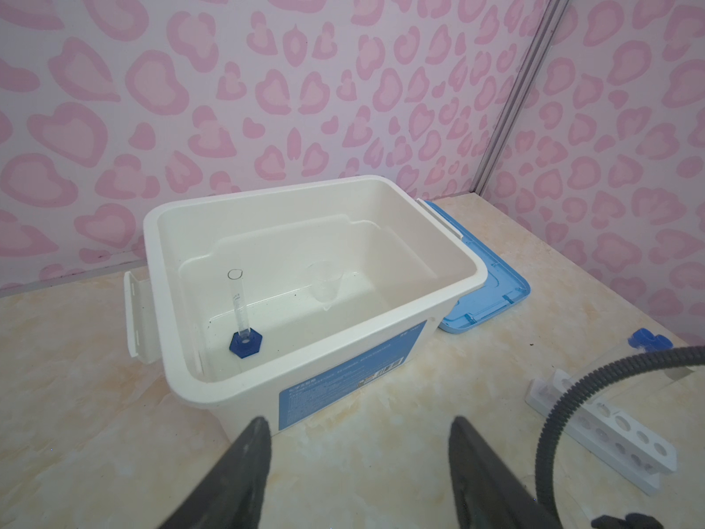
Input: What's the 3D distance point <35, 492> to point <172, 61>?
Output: about 46.8 centimetres
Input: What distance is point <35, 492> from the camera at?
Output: about 27.9 centimetres
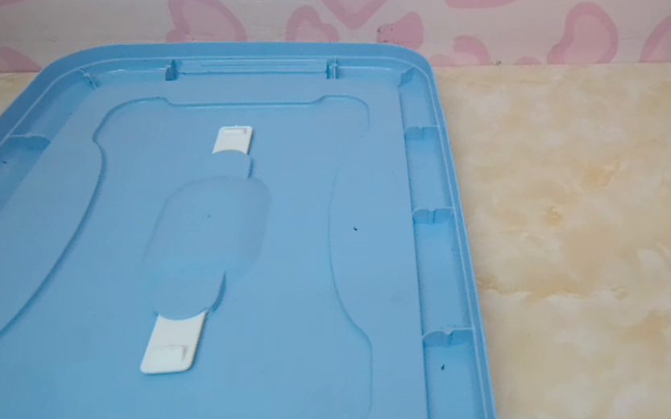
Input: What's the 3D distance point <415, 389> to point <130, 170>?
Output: about 20.3 centimetres
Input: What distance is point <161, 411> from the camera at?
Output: about 21.4 centimetres
